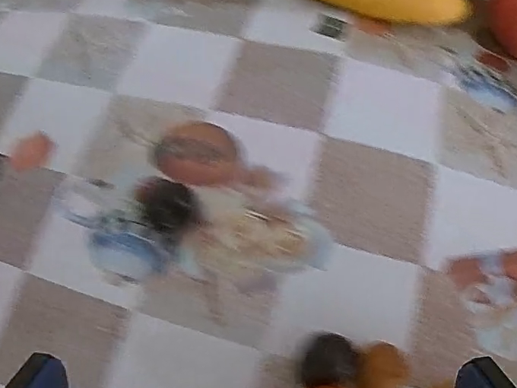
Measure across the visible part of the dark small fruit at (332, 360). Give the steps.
Physical size: about 2.5 cm
Edge pixels: (300, 360), (359, 360)
Apparent size = 359 - 300 = 59 px
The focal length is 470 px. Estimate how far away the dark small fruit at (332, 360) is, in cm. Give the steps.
Distance = focal length * physical size / apparent size = 470 * 2.5 / 59 = 19.9 cm
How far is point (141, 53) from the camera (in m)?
0.29
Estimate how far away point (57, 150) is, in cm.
26.3
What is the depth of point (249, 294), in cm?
22.5
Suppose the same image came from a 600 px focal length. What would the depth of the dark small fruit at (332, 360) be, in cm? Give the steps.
Distance = focal length * physical size / apparent size = 600 * 2.5 / 59 = 25.4 cm
